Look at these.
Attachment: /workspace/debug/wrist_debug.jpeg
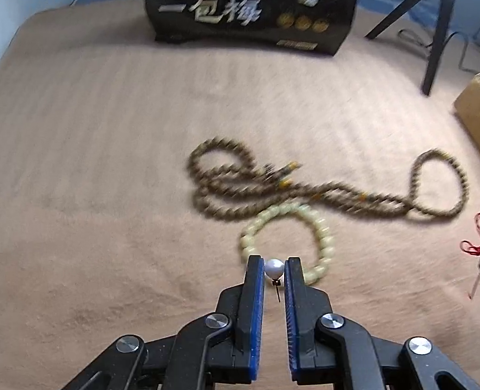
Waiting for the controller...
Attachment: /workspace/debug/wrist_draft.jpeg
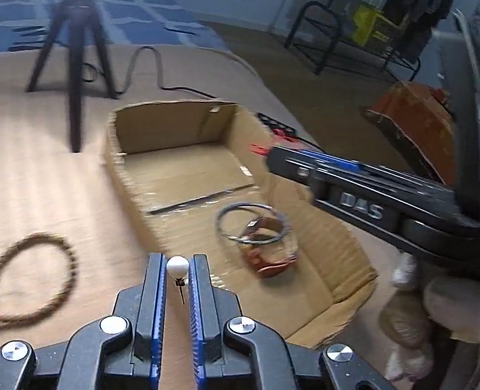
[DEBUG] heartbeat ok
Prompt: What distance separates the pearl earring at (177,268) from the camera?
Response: 115 millimetres.

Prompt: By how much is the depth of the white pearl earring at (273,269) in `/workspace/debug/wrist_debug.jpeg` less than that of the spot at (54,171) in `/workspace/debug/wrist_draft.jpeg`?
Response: 159 millimetres.

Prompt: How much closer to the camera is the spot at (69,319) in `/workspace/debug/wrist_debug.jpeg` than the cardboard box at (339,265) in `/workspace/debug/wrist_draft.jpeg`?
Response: 160 millimetres.

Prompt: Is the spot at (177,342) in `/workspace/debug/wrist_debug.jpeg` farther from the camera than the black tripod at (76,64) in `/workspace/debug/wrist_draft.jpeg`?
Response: No.

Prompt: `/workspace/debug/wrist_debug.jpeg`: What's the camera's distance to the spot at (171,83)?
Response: 258 millimetres.

